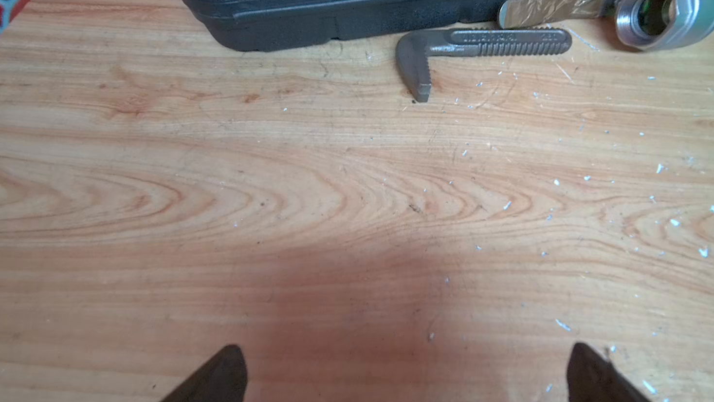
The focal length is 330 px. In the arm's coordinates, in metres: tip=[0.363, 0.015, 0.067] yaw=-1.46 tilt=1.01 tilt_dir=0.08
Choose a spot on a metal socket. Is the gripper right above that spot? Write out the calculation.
Metal socket: pixel (670, 9)
Going straight down, the gripper lands at: (397, 369)
Gap right in the picture ≈ 0.174 m
Gap up in the picture ≈ 0.185 m
Picture right, in the arm's axes = (cos(yaw), sin(yaw)) = (cos(-1.46), sin(-1.46)) = (0.111, -0.994)
Picture up, in the arm's axes = (-sin(yaw), cos(yaw)) = (0.994, 0.111)
Move = gap right * picture right + gap up * picture up = 0.174 * (0.111, -0.994) + 0.185 * (0.994, 0.111) = (0.203, -0.152) m
New position = tip + move = (0.363, 0.015) + (0.203, -0.152) = (0.566, -0.137) m
Length of the move = sqrt(0.203^2 + (-0.152)^2) = 0.254 m
Lined up (within 0.02 m)? 0.254 >= 0.02, so no
